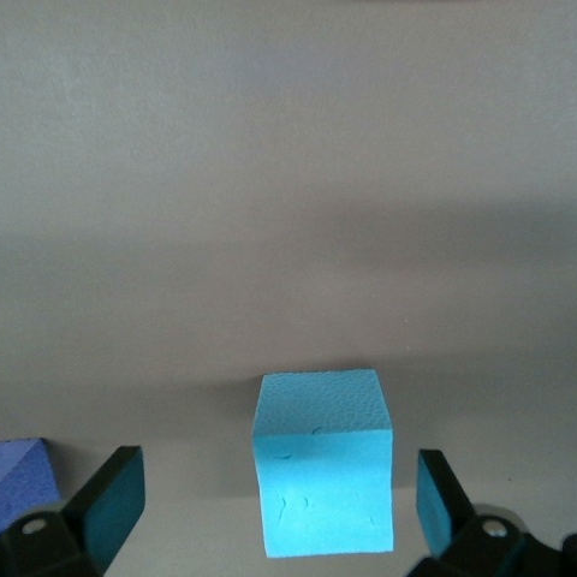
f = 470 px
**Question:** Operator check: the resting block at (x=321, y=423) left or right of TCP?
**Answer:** right

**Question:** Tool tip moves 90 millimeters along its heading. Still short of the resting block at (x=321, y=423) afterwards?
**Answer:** no

